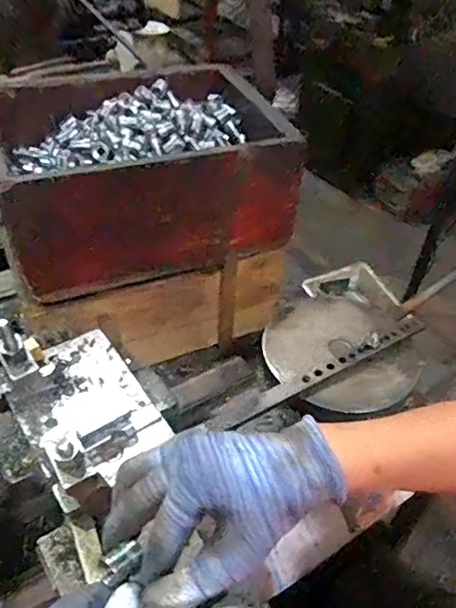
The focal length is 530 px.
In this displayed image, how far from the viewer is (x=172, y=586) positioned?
262 millimetres

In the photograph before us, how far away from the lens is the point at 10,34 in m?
1.19

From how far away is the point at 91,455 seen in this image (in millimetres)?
456

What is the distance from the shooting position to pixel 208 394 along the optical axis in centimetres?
61.0

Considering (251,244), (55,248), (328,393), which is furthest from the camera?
(251,244)

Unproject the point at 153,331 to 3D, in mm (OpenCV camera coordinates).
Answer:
(-103, 40, 741)

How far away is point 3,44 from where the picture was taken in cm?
119.8

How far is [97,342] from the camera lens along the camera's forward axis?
56.0cm

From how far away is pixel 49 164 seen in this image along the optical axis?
0.66 metres

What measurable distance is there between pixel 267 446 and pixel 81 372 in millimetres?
280

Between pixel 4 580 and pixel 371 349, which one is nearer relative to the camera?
pixel 4 580

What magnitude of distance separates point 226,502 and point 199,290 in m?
0.47

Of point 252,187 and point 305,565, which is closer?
point 305,565

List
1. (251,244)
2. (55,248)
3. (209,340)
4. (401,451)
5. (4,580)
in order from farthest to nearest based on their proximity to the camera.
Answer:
(209,340), (251,244), (55,248), (4,580), (401,451)

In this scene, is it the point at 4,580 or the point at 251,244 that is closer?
the point at 4,580

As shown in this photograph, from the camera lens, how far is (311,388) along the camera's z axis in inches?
22.74

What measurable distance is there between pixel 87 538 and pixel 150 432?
10.5cm

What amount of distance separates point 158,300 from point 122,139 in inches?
7.94

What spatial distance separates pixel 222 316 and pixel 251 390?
0.562 feet

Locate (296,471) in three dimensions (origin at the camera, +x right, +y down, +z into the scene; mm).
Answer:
(40, 97, 295)

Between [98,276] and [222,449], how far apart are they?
0.42 meters

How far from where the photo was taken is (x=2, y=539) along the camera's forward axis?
0.48 meters

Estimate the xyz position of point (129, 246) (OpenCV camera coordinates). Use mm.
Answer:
(-120, -69, 665)
